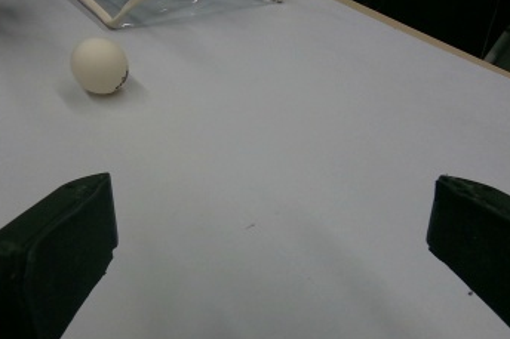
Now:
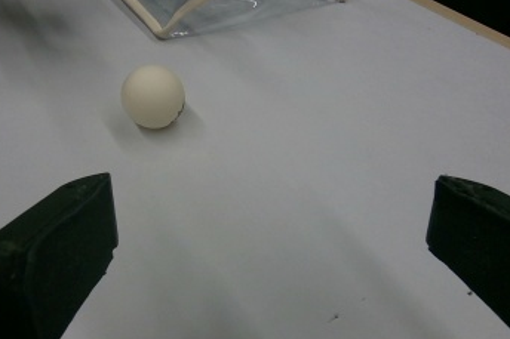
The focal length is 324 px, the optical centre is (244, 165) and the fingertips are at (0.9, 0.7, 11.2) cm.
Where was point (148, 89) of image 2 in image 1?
[94, 57]
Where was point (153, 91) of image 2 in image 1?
[98, 58]
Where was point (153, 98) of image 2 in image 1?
[99, 65]
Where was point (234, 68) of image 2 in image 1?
[178, 51]
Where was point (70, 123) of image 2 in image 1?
[24, 92]
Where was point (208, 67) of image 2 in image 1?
[154, 50]
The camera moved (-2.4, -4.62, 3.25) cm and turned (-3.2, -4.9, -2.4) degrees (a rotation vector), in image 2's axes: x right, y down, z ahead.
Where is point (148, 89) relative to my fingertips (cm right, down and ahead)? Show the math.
Match in image 1: (94, 57)
Lens distortion: small
With the camera's turn undone = (94, 57) rotated by (3.2, 4.9, 2.4) degrees = (129, 35)
Shift in y = 35 - 89 = -54 px
Pixels from centre = 35 - 165 = -130 px
Depth = (focal length * move down - pixels from centre * move ahead) / shift = (324 * (-4.62) - (-130) * 3.25) / (-54) = (-1496.88 - (-422.5)) / (-54) = -1074.38 / (-54) = 19.9 cm
Right of the camera = (x - centre x) * depth / focal length = (148 - 244) * 19.9 / 324 = -5.9 cm
Down from the camera = (y - centre y) * depth / focal length = (89 - 165) * 19.9 / 324 = -4.7 cm
From the fingertips = (right, down, depth) - fingertips = (-5.9, -4.7, 19.9) - (0.9, 0.7, 11.2) = (-6.8, -5.4, 8.7) cm
Between the fingers? no
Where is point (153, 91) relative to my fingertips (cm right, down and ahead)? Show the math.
Match in image 1: (98, 58)
Lens distortion: small
With the camera's turn undone = (98, 58) rotated by (3.2, 4.9, 2.4) degrees = (132, 36)
Shift in y = 36 - 91 = -55 px
Pixels from centre = 36 - 165 = -129 px
Depth = (focal length * move down - pixels from centre * move ahead) / shift = (324 * (-4.62) - (-129) * 3.25) / (-55) = (-1496.88 - (-419.25)) / (-55) = -1077.63 / (-55) = 19.6 cm
Right of the camera = (x - centre x) * depth / focal length = (153 - 244) * 19.6 / 324 = -5.5 cm
Down from the camera = (y - centre y) * depth / focal length = (91 - 165) * 19.6 / 324 = -4.5 cm
From the fingertips = (right, down, depth) - fingertips = (-5.5, -4.5, 19.6) - (0.9, 0.7, 11.2) = (-6.4, -5.2, 8.4) cm
Between the fingers? no
